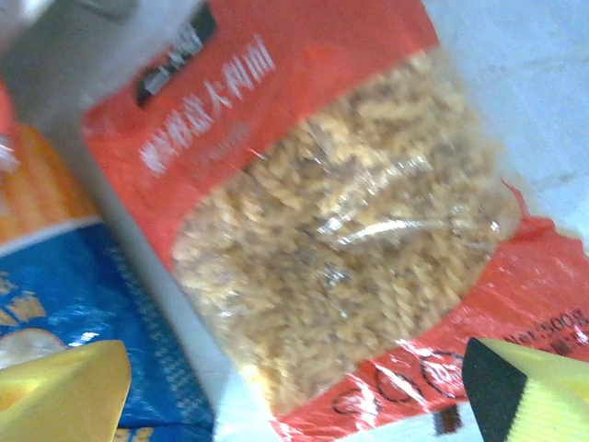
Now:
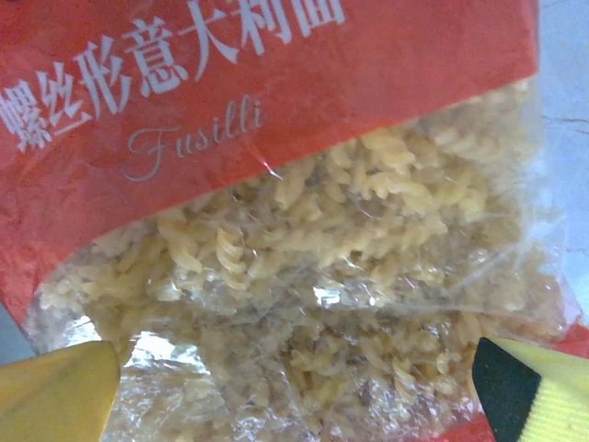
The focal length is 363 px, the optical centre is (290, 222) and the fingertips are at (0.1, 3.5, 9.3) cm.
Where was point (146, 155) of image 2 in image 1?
[201, 164]
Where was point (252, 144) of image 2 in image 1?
[246, 144]
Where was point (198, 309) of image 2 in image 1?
[246, 250]
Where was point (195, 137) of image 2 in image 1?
[221, 149]
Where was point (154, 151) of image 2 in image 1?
[204, 161]
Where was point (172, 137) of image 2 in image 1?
[211, 152]
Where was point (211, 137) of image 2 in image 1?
[227, 147]
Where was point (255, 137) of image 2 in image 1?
[247, 141]
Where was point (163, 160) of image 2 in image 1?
[208, 165]
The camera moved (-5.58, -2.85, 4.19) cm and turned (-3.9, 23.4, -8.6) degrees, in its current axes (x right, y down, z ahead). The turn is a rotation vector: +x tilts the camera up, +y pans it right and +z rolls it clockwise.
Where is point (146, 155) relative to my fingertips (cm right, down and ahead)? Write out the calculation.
Match in image 1: (201, 164)
Lens distortion: small
Corrected for the turn = (201, 164) rotated by (3.9, -23.4, 8.6) degrees = (27, 94)
Shift in x = 27 - 146 = -119 px
Pixels from centre = 27 - 290 = -263 px
Depth = (focal length · move right - pixels from centre · move ahead) / shift = (363 · (-5.58) - (-263) · 4.19) / (-119) = (-2025.54 - (-1101.97)) / (-119) = -923.57 / (-119) = 7.8 cm
Right of the camera = (x - centre x) · depth / focal length = (146 - 290) · 7.8 / 363 = -3.1 cm
Down from the camera = (y - centre y) · depth / focal length = (155 - 222) · 7.8 / 363 = -1.4 cm
Offset = (right, down, depth) - fingertips = (-3.1, -1.4, 7.8) - (0.1, 3.5, 9.3) = (-3.2, -4.9, -1.5) cm
Between the fingers? no
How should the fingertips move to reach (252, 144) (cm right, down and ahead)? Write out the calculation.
Match in image 1: (246, 144)
Lens distortion: small
Corrected for the turn = (246, 144) rotated by (3.9, -23.4, 8.6) degrees = (93, 85)
Shift in x = 93 - 252 = -159 px
Pixels from centre = 93 - 290 = -197 px
Depth = (focal length · move right - pixels from centre · move ahead) / shift = (363 · (-5.58) - (-197) · 4.19) / (-159) = (-2025.54 - (-825.43)) / (-159) = -1200.11 / (-159) = 7.5 cm
Right of the camera = (x - centre x) · depth / focal length = (252 - 290) · 7.5 / 363 = -0.8 cm
Down from the camera = (y - centre y) · depth / focal length = (144 - 222) · 7.5 / 363 = -1.6 cm
Offset = (right, down, depth) - fingertips = (-0.8, -1.6, 7.5) - (0.1, 3.5, 9.3) = (-0.9, -5.1, -1.8) cm
Between the fingers? no
